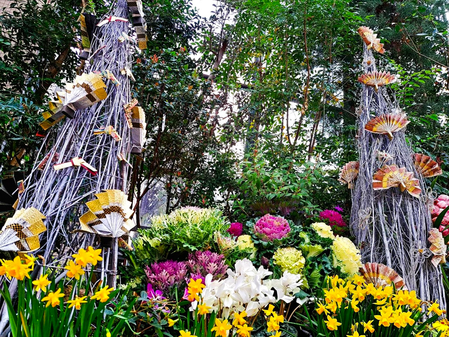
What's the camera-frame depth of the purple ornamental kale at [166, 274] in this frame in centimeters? 135 cm.
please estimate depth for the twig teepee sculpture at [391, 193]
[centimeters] 183 cm.
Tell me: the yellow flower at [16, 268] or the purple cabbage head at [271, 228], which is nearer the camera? The yellow flower.
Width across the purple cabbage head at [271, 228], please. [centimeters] 18 cm.
